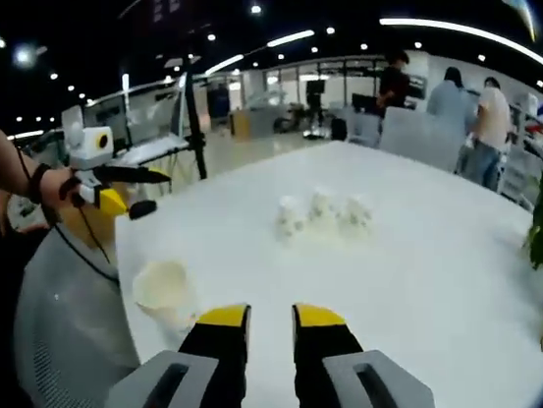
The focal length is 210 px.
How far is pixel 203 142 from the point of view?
32.28 inches

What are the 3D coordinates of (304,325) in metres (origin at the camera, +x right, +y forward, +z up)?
(0.016, 0.084, -0.056)

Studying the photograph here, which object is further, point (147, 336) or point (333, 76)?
point (333, 76)

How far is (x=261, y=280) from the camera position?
0.321 meters

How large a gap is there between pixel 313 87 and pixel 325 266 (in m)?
4.994

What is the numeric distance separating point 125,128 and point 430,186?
6.774m

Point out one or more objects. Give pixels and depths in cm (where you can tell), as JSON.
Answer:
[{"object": "single cup", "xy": [165, 289], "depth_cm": 20.7}, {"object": "grey mesh chair", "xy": [72, 337]}]

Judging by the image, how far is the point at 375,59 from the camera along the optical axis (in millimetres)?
4119

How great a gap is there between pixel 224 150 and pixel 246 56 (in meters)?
3.074

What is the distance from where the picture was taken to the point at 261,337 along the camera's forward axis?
0.229 metres

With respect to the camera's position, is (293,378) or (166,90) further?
(166,90)

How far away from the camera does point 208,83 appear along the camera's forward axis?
16.801 ft

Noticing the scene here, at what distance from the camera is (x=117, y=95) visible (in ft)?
13.701

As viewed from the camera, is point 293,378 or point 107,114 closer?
point 293,378

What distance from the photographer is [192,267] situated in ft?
1.149

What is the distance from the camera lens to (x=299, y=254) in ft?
1.221

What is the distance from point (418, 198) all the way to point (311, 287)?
18.95 inches

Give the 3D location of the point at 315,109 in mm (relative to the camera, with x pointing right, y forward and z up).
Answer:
(1133, 4887, 2426)
